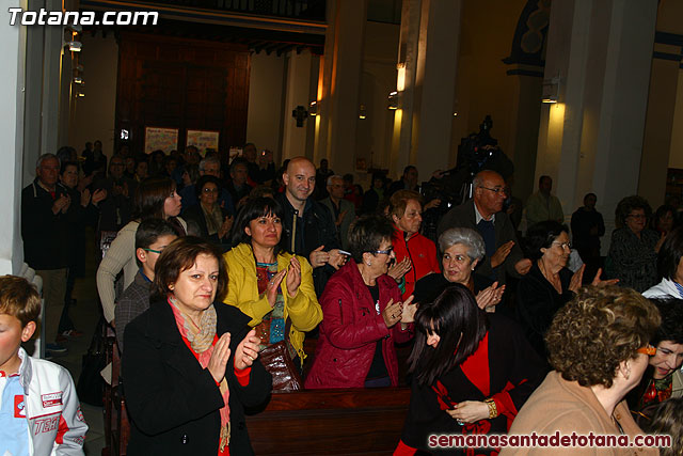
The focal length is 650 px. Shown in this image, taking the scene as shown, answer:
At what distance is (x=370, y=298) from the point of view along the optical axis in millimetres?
4078

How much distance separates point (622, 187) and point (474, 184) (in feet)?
17.1

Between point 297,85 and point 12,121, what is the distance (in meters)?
21.3

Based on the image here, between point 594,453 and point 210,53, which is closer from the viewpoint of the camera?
point 594,453

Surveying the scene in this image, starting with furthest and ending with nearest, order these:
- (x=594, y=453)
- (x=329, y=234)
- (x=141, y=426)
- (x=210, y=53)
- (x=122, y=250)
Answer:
(x=210, y=53) → (x=329, y=234) → (x=122, y=250) → (x=141, y=426) → (x=594, y=453)

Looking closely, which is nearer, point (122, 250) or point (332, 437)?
point (332, 437)

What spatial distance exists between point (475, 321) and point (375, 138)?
78.0ft

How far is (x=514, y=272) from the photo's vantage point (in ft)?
17.7

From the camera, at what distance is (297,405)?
3662 mm

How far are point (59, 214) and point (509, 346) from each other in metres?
4.94

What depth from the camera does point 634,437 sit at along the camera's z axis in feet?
7.80

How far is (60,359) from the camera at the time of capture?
6438mm

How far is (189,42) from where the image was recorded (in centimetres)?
2480

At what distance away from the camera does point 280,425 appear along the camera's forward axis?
12.0ft

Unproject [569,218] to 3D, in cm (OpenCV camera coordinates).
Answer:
(365, -15, 1041)

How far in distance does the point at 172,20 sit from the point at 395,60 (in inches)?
332

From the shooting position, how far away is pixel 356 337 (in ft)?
12.4

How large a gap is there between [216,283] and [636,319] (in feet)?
5.60

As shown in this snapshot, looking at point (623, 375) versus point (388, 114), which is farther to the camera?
point (388, 114)

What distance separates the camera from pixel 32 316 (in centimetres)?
279

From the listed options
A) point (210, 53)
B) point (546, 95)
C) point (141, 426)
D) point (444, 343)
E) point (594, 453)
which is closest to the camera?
point (594, 453)

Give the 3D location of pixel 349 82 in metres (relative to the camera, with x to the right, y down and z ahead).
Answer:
(0.21, -3.90, 17.47)

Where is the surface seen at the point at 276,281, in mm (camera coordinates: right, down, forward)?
(-363, 300, 3656)
